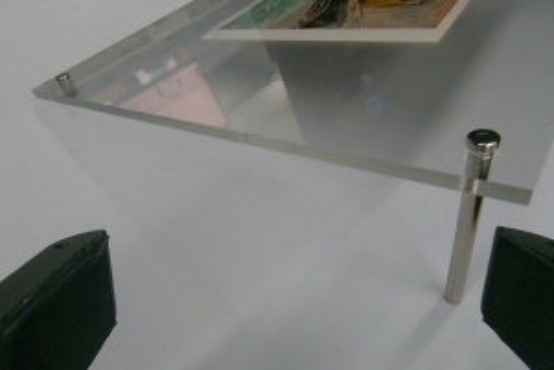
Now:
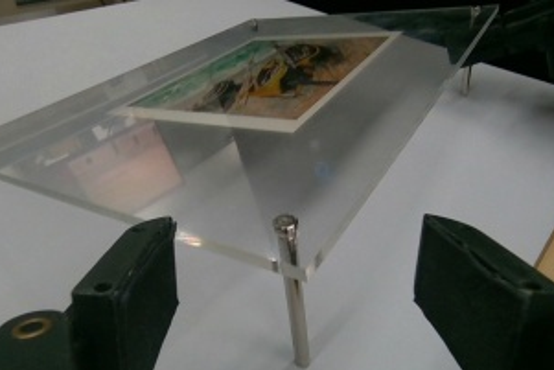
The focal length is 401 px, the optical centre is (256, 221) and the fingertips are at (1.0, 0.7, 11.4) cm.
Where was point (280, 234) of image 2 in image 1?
[473, 152]
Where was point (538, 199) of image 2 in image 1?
out of view
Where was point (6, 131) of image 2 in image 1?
[96, 61]
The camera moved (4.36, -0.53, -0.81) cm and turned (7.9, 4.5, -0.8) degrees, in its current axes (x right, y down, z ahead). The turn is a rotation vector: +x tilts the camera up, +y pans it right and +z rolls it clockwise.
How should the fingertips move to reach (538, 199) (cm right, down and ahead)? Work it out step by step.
Match in image 1: out of view, so can't triangulate
Depth ≈ 24.3 cm
Right of the camera ≈ 17.3 cm
Down from the camera ≈ -1.3 cm
Offset = (right, down, depth) - fingertips = (17.3, -1.3, 24.3) - (1.0, 0.7, 11.4) = (16.3, -2.0, 12.9) cm
Between the fingers? no
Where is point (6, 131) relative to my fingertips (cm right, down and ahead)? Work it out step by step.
Match in image 1: (96, 61)
Lens distortion: small
With the camera's turn undone = (96, 61) rotated by (-7.9, -4.5, 0.8) degrees = (68, 116)
Parallax in x = 68 - 6 = 62 px
Pixels from centre = 68 - 256 = -188 px
Depth = (focal length · move right - pixels from centre · move ahead) / parallax = (401 · 4.36 - (-188) · (-0.81)) / 62 = (1748.36 - 152.28) / 62 = 1596.08 / 62 = 25.7 cm
Right of the camera = (x - centre x) · depth / focal length = (6 - 256) · 25.7 / 401 = -16.0 cm
Down from the camera = (y - centre y) · depth / focal length = (131 - 221) · 25.7 / 401 = -5.8 cm
Offset = (right, down, depth) - fingertips = (-16.0, -5.8, 25.7) - (1.0, 0.7, 11.4) = (-17.0, -6.5, 14.3) cm
Between the fingers? no
